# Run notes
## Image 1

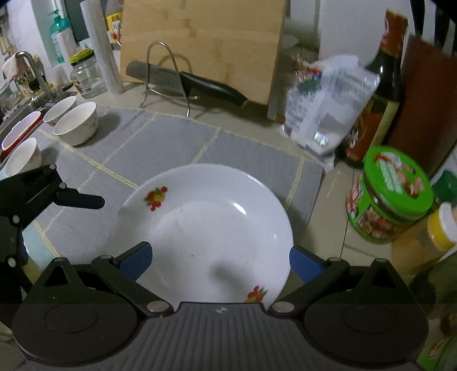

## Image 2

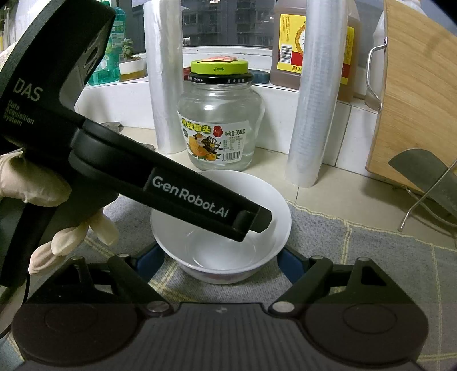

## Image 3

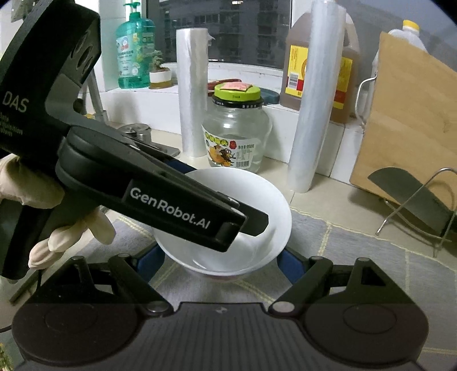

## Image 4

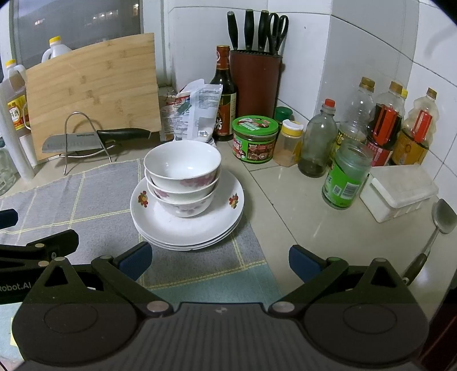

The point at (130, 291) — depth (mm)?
The depth is 61 millimetres.
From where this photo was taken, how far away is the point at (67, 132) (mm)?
Depth: 387 millimetres.
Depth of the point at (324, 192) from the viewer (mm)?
Approximately 376 millimetres.
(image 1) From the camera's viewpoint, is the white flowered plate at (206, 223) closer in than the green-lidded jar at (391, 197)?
no
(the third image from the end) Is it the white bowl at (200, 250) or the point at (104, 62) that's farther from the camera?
Probably the point at (104, 62).
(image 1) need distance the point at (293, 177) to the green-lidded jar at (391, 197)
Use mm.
approx 136 millimetres
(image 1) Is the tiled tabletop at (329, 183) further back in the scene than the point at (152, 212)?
yes
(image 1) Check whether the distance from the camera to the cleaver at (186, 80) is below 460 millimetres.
yes
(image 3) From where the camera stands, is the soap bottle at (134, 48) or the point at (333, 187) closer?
Looks like the point at (333, 187).
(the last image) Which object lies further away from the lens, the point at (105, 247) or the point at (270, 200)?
The point at (270, 200) is deeper.
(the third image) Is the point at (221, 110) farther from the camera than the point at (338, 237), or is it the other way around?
The point at (221, 110) is deeper.
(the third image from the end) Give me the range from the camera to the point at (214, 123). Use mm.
228 millimetres.
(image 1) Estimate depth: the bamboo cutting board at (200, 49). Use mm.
It's 290 millimetres away.
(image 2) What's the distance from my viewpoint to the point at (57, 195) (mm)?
It's 72 millimetres away.
